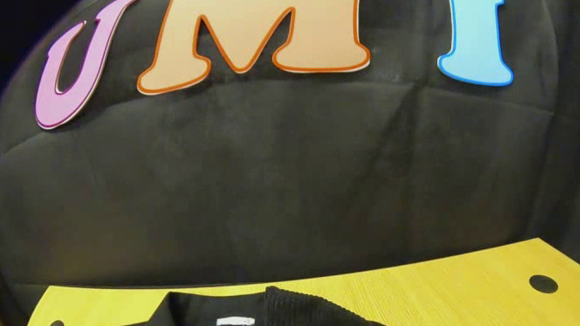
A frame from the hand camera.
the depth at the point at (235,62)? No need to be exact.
36 cm.
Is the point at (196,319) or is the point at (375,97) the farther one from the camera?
The point at (375,97).
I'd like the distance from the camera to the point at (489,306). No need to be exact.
24 cm.
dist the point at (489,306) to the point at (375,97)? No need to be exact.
37 cm.
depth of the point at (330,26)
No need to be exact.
34 cm.
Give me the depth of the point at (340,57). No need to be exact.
35 cm.
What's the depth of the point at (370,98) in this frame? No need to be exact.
36 cm.
